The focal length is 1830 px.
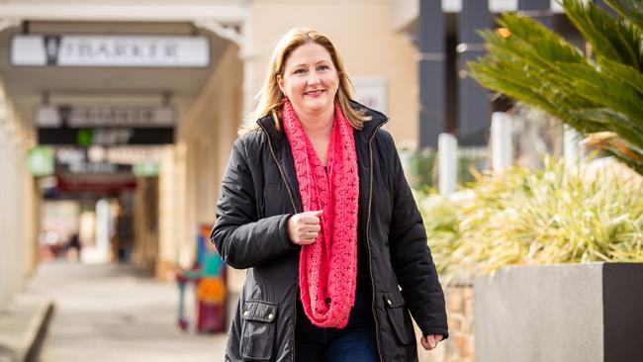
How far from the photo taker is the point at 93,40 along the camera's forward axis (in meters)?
21.0

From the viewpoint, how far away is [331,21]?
2089cm

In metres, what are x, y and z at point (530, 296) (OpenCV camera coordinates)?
(0.94, 0.52, 8.22)

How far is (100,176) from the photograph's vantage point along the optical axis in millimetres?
78349

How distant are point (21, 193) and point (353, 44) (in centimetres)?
1517

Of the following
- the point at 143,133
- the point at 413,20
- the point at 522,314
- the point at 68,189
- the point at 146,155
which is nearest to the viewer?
the point at 522,314

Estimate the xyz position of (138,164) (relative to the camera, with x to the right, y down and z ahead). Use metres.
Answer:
(-4.80, -0.43, 47.98)

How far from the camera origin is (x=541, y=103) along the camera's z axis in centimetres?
912

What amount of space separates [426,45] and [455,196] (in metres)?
5.32

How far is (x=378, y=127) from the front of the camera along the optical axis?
5.61 metres

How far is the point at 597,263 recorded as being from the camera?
7.08m

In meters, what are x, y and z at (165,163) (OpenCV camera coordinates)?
(-4.09, -0.45, 47.96)

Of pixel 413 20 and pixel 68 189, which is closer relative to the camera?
pixel 413 20

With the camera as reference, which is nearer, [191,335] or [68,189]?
[191,335]

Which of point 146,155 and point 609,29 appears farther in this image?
point 146,155

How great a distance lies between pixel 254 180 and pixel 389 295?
0.53 m

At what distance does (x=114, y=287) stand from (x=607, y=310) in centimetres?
3565

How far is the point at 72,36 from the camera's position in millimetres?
21117

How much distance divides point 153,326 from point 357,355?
62.2 ft

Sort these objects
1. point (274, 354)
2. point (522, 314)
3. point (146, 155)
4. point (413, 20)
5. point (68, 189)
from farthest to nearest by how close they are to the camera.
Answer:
point (68, 189)
point (146, 155)
point (413, 20)
point (522, 314)
point (274, 354)

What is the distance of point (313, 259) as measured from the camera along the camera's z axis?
5.24m

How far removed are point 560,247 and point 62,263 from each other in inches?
2718

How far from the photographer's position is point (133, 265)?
69073 mm
